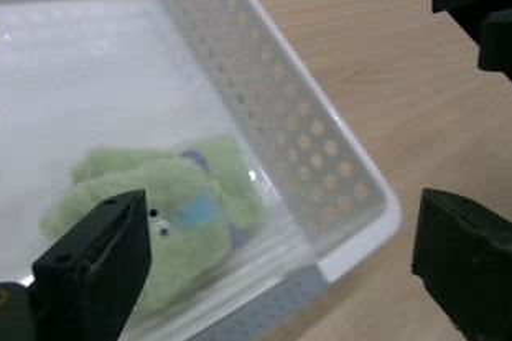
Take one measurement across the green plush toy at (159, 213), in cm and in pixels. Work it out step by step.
Actual size ≈ 8.3 cm
Edges: (109, 148), (204, 271)
Size in pixels = √((204 − 109)² + (271 − 148)²) = 155 px
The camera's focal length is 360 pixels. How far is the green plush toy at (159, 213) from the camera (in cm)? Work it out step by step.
Depth = focal length × actual size ÷ size in pixels = 360 × 8.3 ÷ 155 = 19.3 cm
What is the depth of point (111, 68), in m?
0.263
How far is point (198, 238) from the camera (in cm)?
18.1
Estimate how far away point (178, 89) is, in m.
0.276
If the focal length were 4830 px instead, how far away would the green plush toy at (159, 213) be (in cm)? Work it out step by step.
Depth = focal length × actual size ÷ size in pixels = 4830 × 8.3 ÷ 155 = 258.6 cm
